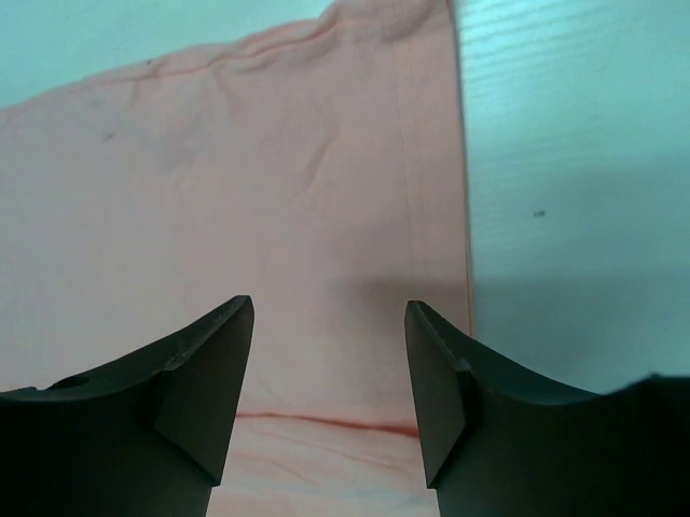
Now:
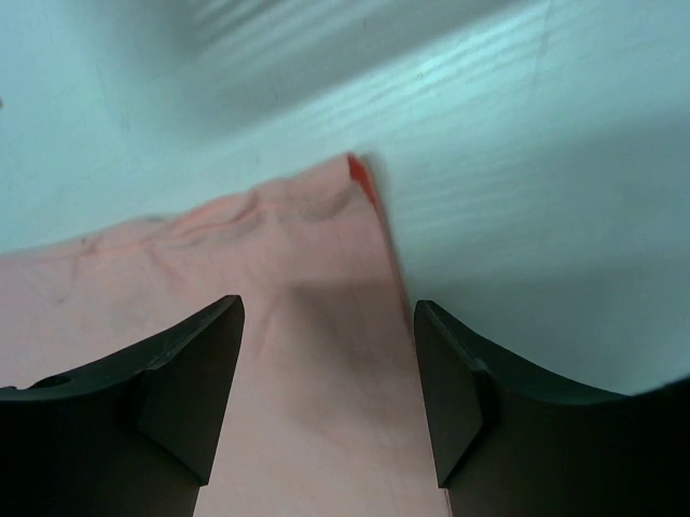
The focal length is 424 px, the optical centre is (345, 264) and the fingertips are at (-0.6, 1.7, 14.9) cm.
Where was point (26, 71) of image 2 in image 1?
out of view
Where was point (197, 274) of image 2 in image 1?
[260, 100]
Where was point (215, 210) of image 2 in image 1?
[288, 31]
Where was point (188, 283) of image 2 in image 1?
[249, 110]
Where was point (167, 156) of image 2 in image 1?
out of view
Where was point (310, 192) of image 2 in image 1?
[397, 1]
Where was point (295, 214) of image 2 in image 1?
[374, 33]
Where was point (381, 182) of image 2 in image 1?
out of view
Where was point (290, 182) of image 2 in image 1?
out of view
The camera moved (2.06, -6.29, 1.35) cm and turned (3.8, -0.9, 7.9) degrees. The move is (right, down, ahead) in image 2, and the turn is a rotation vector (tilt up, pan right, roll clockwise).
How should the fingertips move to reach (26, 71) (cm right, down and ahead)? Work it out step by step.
Same point in image 1: out of view, so can't triangulate
Estimated depth ≈ 19.6 cm
Right of the camera ≈ -15.0 cm
Down from the camera ≈ -9.1 cm
From the fingertips = (right, down, depth) - fingertips = (-15.0, -9.1, 19.6) - (-0.6, 1.7, 14.9) = (-14.4, -10.8, 4.7) cm
Would the fingertips close on that exact spot? no
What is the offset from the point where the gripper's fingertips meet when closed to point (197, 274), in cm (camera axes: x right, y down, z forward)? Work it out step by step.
Same point in image 1: (260, 100)
Lens distortion: small
With the camera's turn undone = (260, 100) rotated by (-3.8, 0.9, -7.9) degrees = (249, 144)
Shift in y = 144 - 274 = -130 px
Pixels from centre = 144 - 264 = -120 px
Depth = (focal length × move down - pixels from centre × move ahead) / shift = (424 × (-6.29) - (-120) × 1.35) / (-130) = (-2666.96 - (-162)) / (-130) = -2504.96 / (-130) = 19.3 cm
Right of the camera = (x - centre x) × depth / focal length = (197 - 345) × 19.3 / 424 = -6.7 cm
Down from the camera = (y - centre y) × depth / focal length = (274 - 264) × 19.3 / 424 = 0.5 cm
From the fingertips = (right, down, depth) - fingertips = (-6.7, 0.5, 19.3) - (-0.6, 1.7, 14.9) = (-6.1, -1.2, 4.4) cm
Would the fingertips close on that exact spot? no
